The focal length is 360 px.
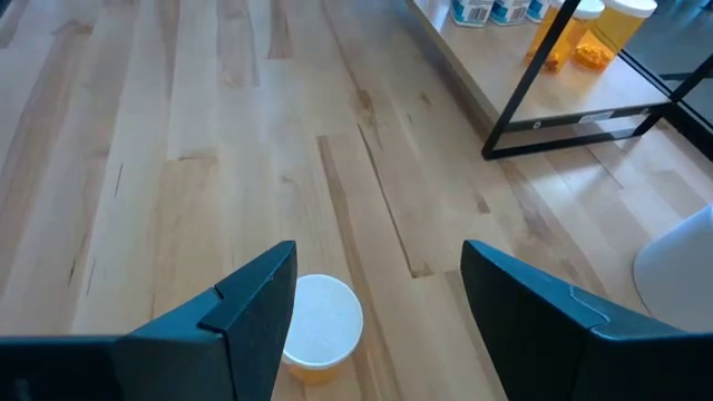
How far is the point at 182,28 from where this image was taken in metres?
0.427

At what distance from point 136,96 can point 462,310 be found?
1.148ft

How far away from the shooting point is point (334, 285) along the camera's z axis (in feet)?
0.598

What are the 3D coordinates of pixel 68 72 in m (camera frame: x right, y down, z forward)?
(-0.286, -0.129, 0.360)

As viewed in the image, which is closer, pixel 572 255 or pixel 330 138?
pixel 572 255

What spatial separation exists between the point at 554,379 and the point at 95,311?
0.258 meters

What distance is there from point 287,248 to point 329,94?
306 mm

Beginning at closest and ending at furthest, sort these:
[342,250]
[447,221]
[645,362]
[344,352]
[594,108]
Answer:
[645,362] → [344,352] → [342,250] → [447,221] → [594,108]

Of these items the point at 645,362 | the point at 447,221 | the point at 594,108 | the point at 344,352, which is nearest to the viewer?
the point at 645,362

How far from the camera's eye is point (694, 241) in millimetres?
239

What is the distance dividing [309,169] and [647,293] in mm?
276

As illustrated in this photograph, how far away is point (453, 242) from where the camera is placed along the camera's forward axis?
11.12 inches

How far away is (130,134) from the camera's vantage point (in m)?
0.319

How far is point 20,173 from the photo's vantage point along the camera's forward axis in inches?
11.14

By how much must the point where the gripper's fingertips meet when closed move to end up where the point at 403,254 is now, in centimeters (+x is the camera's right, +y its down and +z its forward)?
(2.5, 2.1, 16.3)

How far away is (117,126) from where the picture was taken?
1.059ft

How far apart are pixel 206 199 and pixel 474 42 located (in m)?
0.307

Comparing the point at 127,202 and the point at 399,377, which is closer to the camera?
the point at 399,377

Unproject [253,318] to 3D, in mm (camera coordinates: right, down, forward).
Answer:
(-20, 23, 71)

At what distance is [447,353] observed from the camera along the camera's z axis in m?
0.231

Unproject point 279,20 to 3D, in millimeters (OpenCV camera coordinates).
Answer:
(-96, -229, 458)

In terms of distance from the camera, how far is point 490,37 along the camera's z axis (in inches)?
15.33

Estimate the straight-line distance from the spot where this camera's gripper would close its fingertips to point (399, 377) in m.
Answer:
0.142

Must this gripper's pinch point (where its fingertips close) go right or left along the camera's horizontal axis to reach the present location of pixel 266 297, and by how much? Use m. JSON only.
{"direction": "left", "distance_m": 0.029}

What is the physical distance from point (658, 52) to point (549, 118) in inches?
13.51

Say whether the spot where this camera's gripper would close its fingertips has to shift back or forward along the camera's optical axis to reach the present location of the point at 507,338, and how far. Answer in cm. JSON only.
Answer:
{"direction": "back", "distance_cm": 2.6}

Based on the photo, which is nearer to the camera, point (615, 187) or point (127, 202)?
point (127, 202)
